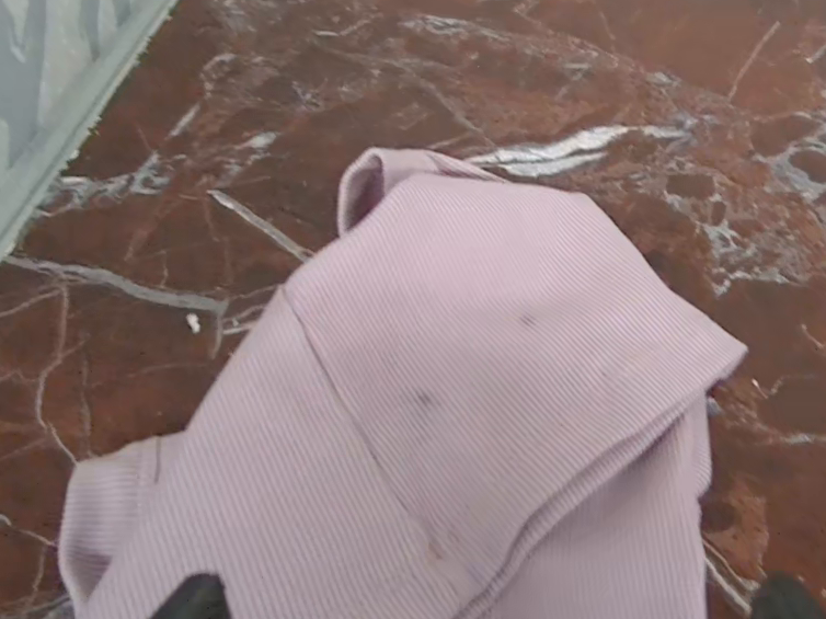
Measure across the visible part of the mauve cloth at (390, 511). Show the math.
Real span ~ 19.4 cm
Endpoints: (70, 484), (698, 538)
Span in the image = sqrt((698 - 70)**2 + (538 - 484)**2) = 630 px
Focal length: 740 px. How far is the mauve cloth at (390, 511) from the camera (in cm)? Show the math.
Distance from the camera = focal length * real span / span in the image = 740 * 19.4 / 630 = 22.8 cm
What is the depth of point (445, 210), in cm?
25.9
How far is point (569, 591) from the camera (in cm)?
19.0
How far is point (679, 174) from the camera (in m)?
0.321
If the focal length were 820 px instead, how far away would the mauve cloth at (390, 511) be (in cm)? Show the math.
Distance from the camera = focal length * real span / span in the image = 820 * 19.4 / 630 = 25.3 cm
